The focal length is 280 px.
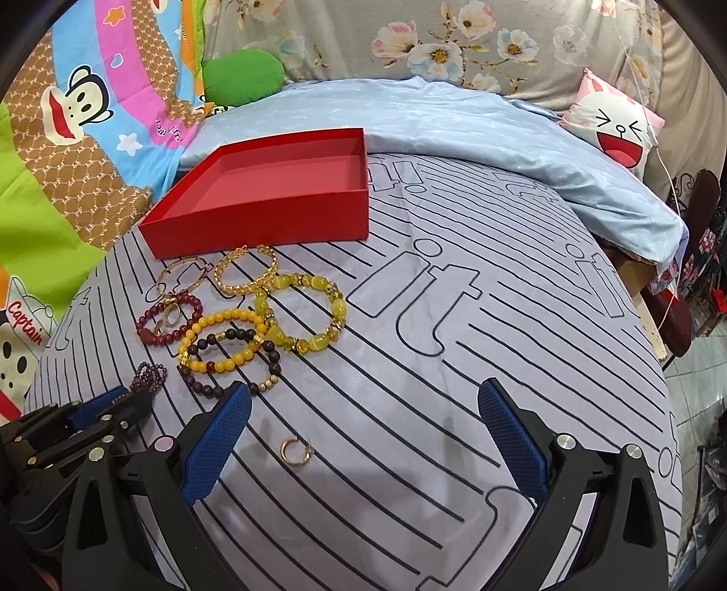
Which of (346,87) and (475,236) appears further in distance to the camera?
(346,87)

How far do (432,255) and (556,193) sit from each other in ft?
1.042

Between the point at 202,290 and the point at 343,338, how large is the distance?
13.8cm

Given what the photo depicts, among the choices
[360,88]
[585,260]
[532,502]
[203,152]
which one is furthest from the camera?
[360,88]

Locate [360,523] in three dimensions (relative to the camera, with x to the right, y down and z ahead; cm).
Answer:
(-0.3, 11.1, 11.2)

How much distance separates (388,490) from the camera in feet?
0.407

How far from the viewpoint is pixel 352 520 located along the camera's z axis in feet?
0.372

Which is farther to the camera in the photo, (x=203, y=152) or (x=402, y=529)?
(x=203, y=152)

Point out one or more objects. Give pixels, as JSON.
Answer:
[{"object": "small gold hoop earring", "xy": [296, 450]}]

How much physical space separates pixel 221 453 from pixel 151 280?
9.61 inches

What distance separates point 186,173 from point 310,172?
11.41 inches

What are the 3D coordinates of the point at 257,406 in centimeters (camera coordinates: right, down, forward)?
(-6.6, 6.1, 15.6)

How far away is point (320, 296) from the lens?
0.695ft

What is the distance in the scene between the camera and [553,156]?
0.390 metres

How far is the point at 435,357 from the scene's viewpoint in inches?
6.90

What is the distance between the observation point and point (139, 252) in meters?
0.265

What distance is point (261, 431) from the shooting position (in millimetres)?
146

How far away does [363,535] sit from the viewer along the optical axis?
107 millimetres
